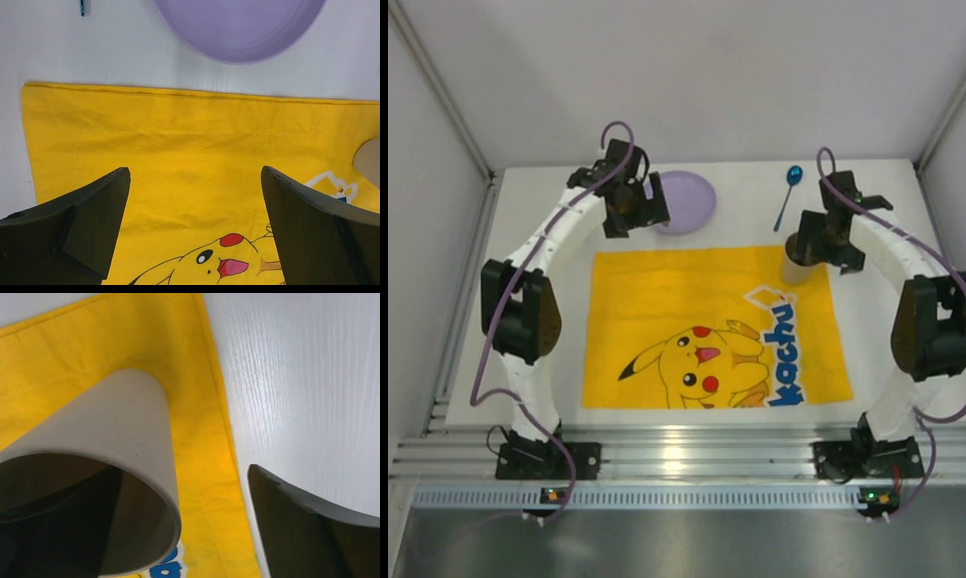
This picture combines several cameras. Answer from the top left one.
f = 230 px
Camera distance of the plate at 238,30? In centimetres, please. I'd say 25.0 centimetres.
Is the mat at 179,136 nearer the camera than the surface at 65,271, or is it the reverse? That would be the surface at 65,271.
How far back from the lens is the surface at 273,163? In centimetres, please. That's 32.2 centimetres.
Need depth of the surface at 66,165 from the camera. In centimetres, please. 25.5 centimetres.
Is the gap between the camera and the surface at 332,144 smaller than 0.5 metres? Yes.
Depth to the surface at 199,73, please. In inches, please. Roughly 10.1 inches.
